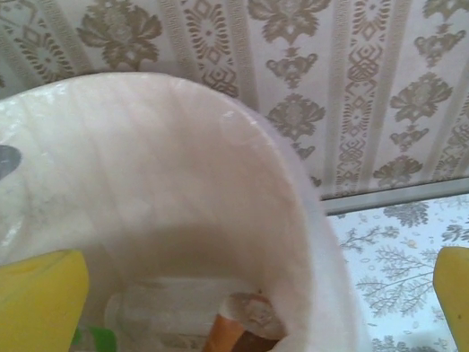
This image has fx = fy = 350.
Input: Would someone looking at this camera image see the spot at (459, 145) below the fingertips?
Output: no
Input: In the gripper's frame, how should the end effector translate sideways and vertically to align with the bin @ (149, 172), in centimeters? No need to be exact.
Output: left: 9 centimeters / down: 9 centimeters
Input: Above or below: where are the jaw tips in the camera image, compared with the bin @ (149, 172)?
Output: below
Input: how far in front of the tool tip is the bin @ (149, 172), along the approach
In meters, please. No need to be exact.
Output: 0.20 meters
